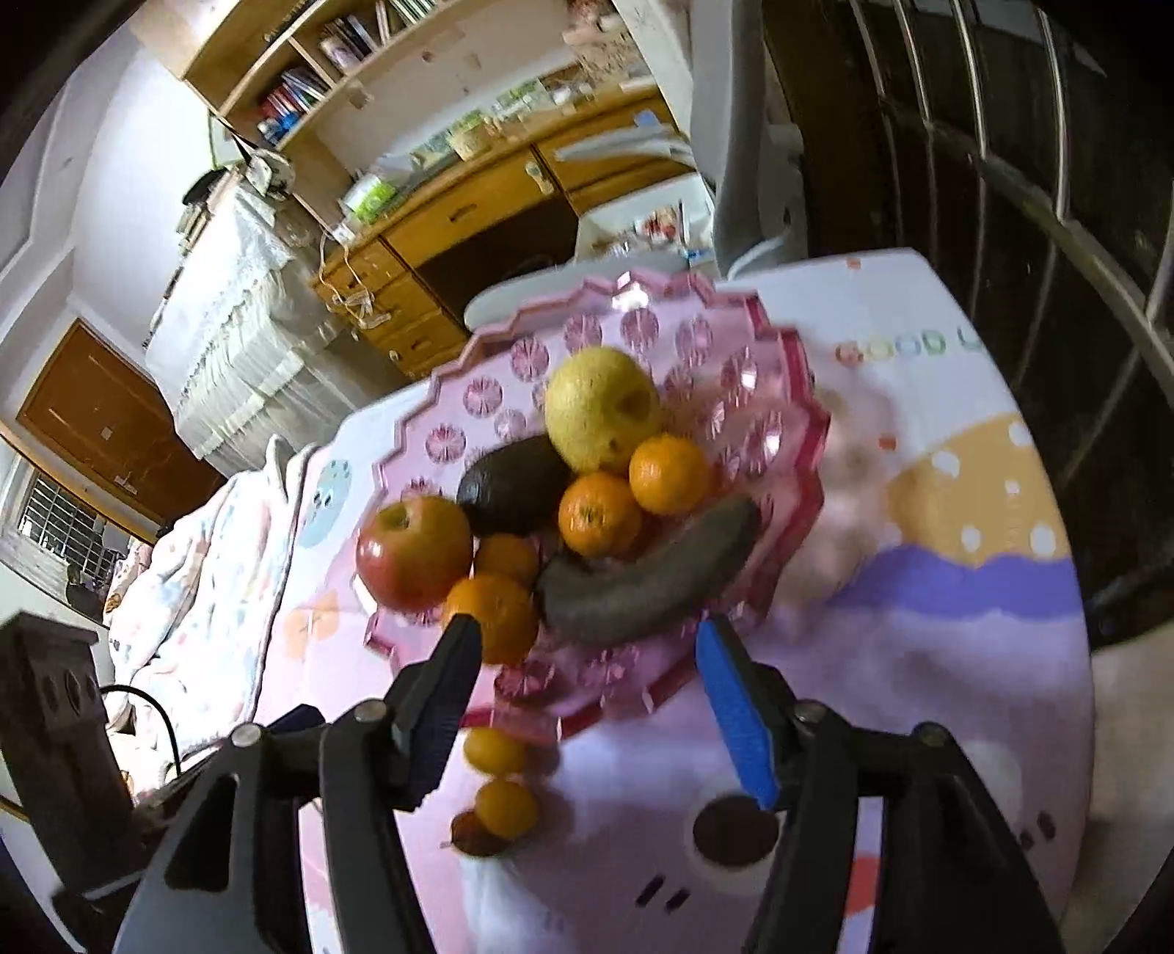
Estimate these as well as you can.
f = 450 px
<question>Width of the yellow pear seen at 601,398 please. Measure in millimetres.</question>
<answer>Approximately 64 millimetres.</answer>
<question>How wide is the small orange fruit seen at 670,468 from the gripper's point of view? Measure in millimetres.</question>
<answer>Approximately 40 millimetres.</answer>
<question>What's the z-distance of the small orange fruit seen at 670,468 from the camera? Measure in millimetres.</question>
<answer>Approximately 211 millimetres.</answer>
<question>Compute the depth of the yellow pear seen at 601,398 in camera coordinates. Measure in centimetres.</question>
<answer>Approximately 22.3 centimetres.</answer>
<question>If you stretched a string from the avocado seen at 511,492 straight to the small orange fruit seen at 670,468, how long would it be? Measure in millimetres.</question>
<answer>Approximately 91 millimetres.</answer>
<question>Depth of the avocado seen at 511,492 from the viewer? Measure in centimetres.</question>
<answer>Approximately 25.0 centimetres.</answer>
